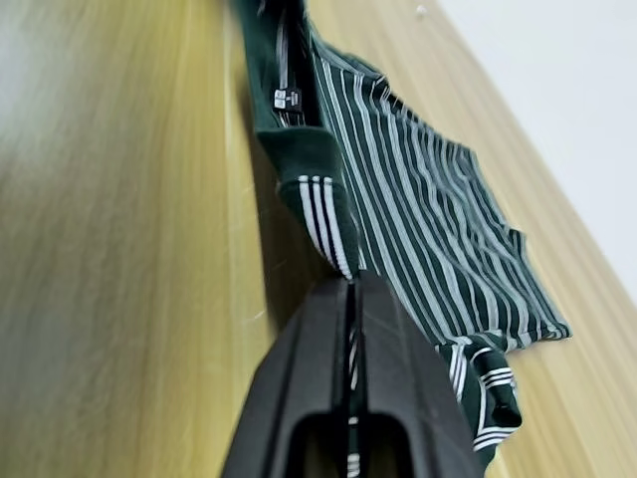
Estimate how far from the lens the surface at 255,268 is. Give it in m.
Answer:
About 0.159 meters from the camera.
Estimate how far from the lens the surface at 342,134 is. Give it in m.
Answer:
About 0.242 meters from the camera.
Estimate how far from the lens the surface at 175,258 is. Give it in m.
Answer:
About 0.138 meters from the camera.
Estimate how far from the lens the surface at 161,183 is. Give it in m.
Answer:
About 0.151 meters from the camera.
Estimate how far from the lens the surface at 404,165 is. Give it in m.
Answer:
About 0.291 meters from the camera.
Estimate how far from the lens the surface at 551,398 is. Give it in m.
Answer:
About 0.279 meters from the camera.
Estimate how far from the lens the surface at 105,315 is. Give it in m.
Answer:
About 0.114 meters.
